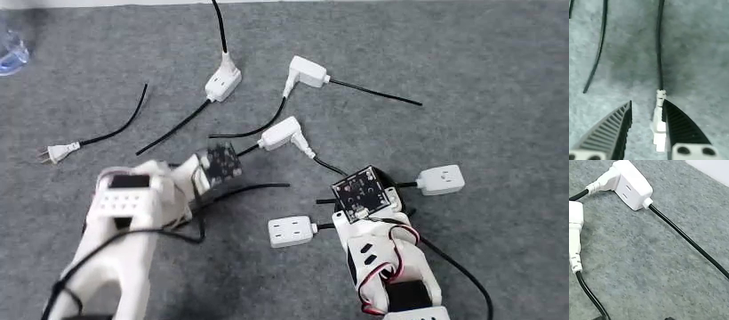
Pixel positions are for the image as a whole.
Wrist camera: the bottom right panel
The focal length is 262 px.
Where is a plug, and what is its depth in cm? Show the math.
Pixel: (572, 240)
Endpoints: (570, 223), (572, 271)
Size in the image = sqrt((572 - 570)^2 + (271 - 223)^2) = 48 px
Actual size ≈ 3.8 cm
Depth = focal length * actual size / size in the image = 262 * 3.8 / 48 = 20.7 cm
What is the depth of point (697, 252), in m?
0.288
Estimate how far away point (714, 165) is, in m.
0.382
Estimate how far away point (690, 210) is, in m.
0.327
